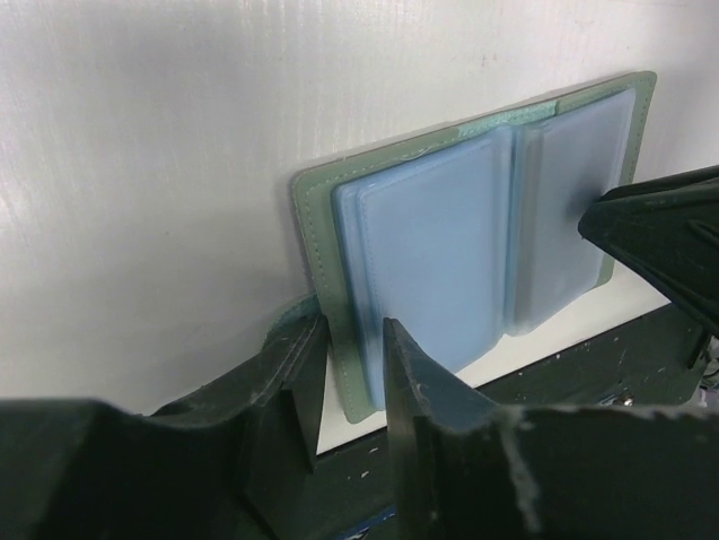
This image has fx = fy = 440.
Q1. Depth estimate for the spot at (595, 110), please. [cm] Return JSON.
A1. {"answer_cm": 16.5}

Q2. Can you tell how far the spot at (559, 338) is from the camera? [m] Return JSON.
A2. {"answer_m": 0.243}

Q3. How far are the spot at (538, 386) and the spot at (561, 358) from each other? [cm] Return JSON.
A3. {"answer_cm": 2.1}

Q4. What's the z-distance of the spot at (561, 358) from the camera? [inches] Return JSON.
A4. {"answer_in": 10.0}

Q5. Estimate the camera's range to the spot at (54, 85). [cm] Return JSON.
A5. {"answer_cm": 9.3}

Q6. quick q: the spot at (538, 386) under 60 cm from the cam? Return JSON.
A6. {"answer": true}

